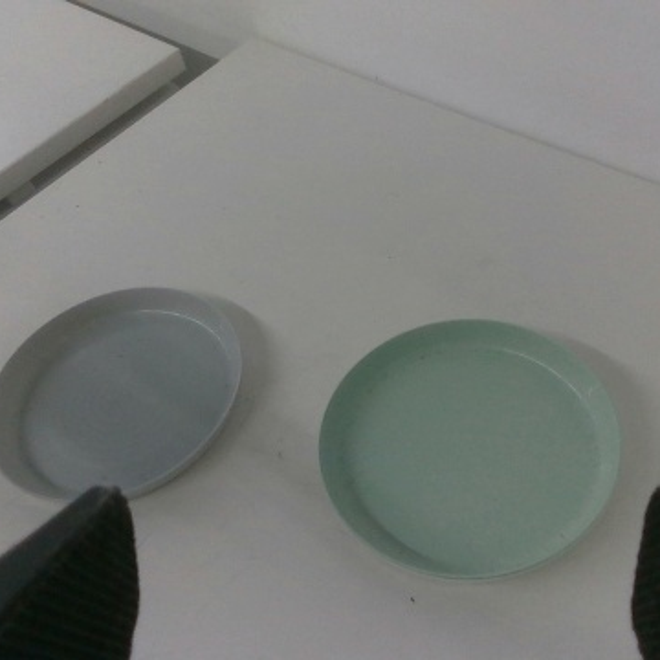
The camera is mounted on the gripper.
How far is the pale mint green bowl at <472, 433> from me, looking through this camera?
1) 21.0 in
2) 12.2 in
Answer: 1
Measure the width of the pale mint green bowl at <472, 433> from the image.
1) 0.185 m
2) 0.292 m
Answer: 1
